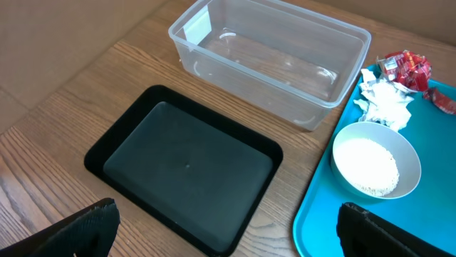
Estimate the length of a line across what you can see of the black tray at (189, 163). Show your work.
Actual size ≈ 27.1 cm
Opposite edges: (110, 128), (256, 206)
Size in the image = sqrt((256 - 110)^2 + (206 - 128)^2) = 166 px
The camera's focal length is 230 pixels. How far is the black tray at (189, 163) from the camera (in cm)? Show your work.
Depth = focal length * actual size / size in the image = 230 * 27.1 / 166 = 37.5 cm
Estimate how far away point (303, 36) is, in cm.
45.5
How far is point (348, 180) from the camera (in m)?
0.328
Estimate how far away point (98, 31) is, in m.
0.498
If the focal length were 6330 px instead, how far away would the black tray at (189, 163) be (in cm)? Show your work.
Depth = focal length * actual size / size in the image = 6330 * 27.1 / 166 = 1033.4 cm
